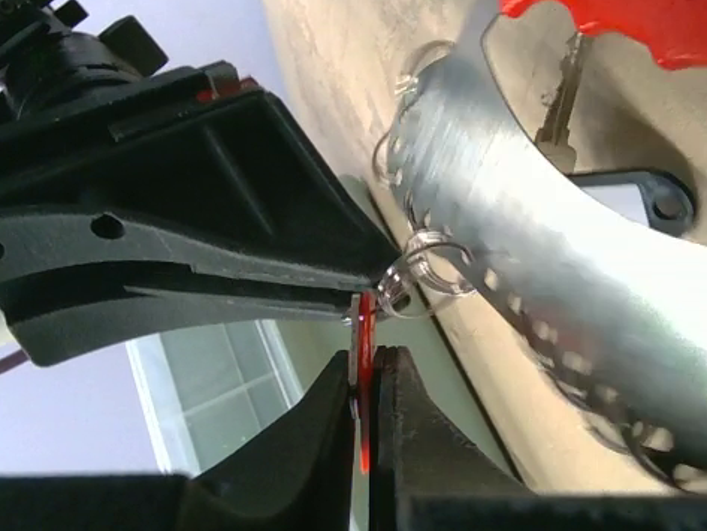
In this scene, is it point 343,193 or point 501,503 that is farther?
point 343,193

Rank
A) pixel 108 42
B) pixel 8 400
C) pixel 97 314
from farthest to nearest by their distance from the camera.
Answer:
pixel 8 400, pixel 108 42, pixel 97 314

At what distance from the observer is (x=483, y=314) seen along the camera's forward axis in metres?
0.353

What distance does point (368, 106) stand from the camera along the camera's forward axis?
0.425m

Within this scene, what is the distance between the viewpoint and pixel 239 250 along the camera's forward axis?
17.3cm

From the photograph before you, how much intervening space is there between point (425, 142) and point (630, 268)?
64 mm

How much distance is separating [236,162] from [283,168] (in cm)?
1.4

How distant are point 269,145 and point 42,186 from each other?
6.3 cm

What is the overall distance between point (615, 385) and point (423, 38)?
203mm

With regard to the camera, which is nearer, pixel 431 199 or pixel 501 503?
pixel 501 503

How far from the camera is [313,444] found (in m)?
0.091

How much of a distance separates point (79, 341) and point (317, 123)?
0.494 metres

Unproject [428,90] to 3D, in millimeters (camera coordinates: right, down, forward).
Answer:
(19, -43, 158)

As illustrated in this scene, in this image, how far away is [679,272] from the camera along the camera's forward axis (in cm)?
10.4

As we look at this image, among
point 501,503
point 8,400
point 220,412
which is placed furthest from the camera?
point 8,400

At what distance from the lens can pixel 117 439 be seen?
81.4 centimetres

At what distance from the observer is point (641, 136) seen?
0.156 m

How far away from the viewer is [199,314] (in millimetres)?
198

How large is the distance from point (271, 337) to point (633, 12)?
38.1cm

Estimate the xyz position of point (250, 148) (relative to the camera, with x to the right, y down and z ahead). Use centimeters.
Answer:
(-3.0, -3.5, 19.3)

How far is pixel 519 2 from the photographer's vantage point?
0.416 feet

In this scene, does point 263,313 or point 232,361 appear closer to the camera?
point 263,313

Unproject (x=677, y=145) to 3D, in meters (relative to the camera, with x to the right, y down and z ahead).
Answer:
(0.076, -0.028, 0.143)
